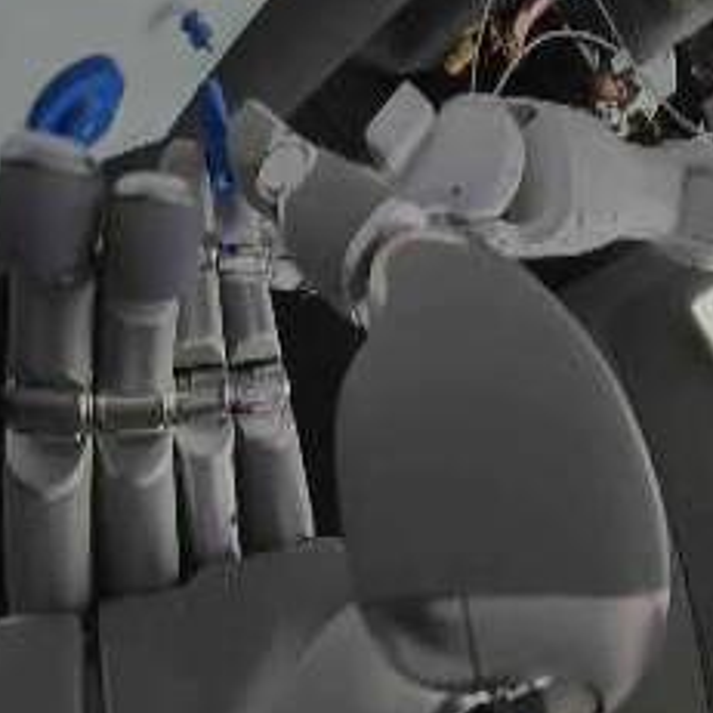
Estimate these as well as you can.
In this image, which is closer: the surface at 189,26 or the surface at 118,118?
The surface at 189,26
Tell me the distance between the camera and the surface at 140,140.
Approximately 12.1 inches
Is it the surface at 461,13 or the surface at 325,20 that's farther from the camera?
The surface at 461,13
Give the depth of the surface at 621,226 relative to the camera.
Approximately 13.4 inches
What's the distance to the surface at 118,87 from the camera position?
Approximately 7.7 inches
